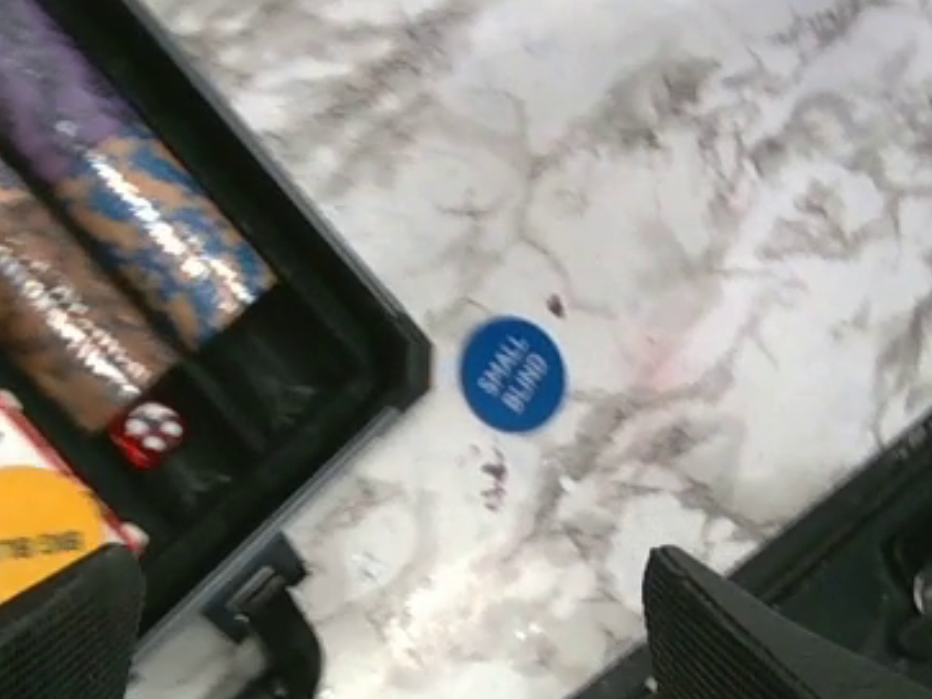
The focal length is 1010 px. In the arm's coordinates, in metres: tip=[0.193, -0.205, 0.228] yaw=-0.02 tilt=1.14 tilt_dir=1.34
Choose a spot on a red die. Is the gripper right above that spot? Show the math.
Red die: pixel (150, 433)
Going straight down, the gripper lands at: (182, 613)
Gap right in the picture ≈ -0.009 m
Gap up in the picture ≈ 0.059 m
Picture right, in the arm's axes = (cos(yaw), sin(yaw)) = (cos(-0.02), sin(-0.02)) = (1.000, -0.020)
Picture up, in the arm's axes = (-sin(yaw), cos(yaw)) = (0.020, 1.000)
Move = gap right * picture right + gap up * picture up = -0.009 * (1.000, -0.020) + 0.059 * (0.020, 1.000) = (-0.008, 0.059) m
New position = tip + move = (0.193, -0.205) + (-0.008, 0.059) = (0.185, -0.146) m
Length of the move = sqrt((-0.008)^2 + 0.059^2) = 0.060 m
Lined up (within 0.02 m)? 0.060 >= 0.02, so no
